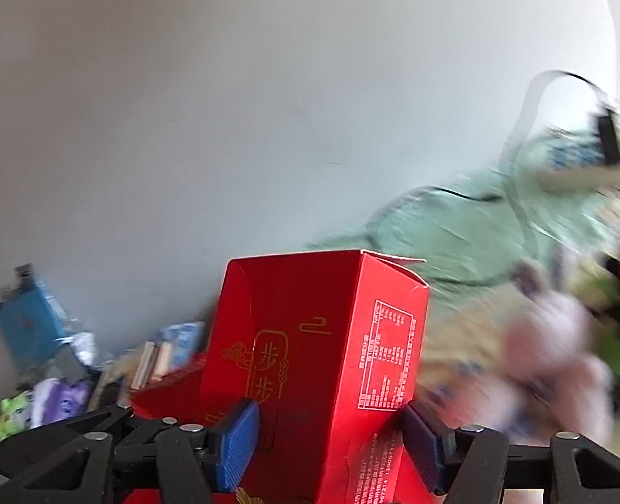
What distance separates the pink rabbit near (560, 344) from the spot at (266, 161)? Round it. Reply in plain English.
About 23 inches.
How much distance separates the camera from the pale bedsheet near (448, 238)? Round it. Reply in plain English.
Its depth is about 24 inches.
Tell me which of the spot at (488, 389) and the spot at (387, 466) sits nearer to the lens. Reply in plain English.
The spot at (387, 466) sits closer.
the camera and the red gift box near (325, 368) less than 9.9 inches apart? Write 1 for yes and 0 for no.
1
is the pink rabbit near (560, 344) nearer to camera compared to the spot at (142, 312)
Write 1 for yes and 0 for no.
1
Tell me how far into the scene the spot at (619, 193) sits, measured from the camera. Round it. Reply in plain English.
I'd estimate 19 inches.
Which one is closer to the lens, the spot at (266, 161) or the power strip near (589, 168), in this image? Reply in plain English.
The power strip near (589, 168) is closer to the camera.
